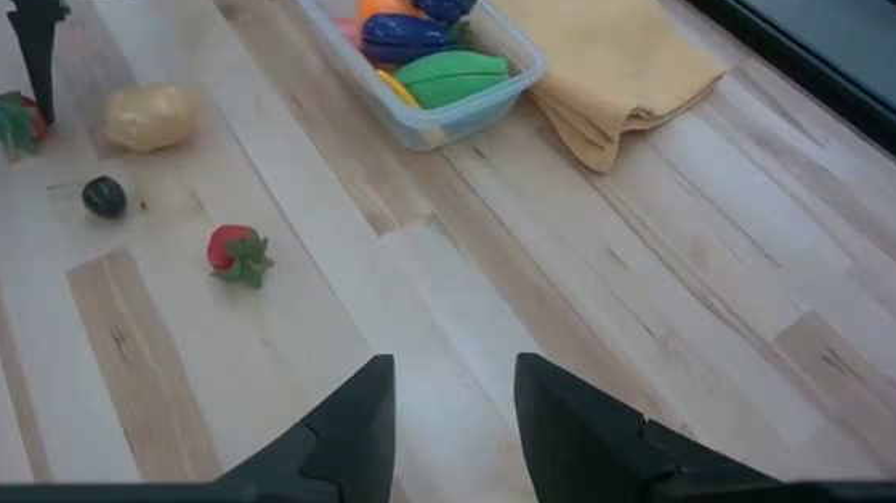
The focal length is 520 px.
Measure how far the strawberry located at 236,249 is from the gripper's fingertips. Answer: Looks like 219 mm.
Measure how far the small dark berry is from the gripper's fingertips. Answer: Looks like 296 mm.
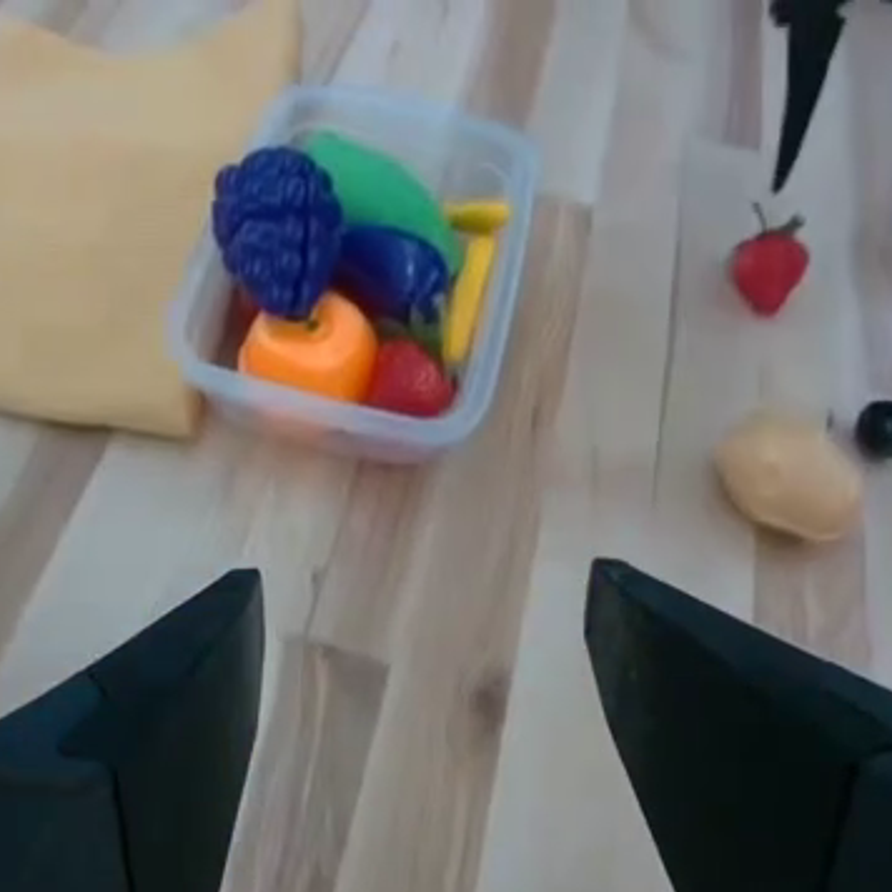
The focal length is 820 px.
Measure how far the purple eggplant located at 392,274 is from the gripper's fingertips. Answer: Looks like 227 mm.
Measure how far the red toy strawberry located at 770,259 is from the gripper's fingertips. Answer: Looks like 348 mm.
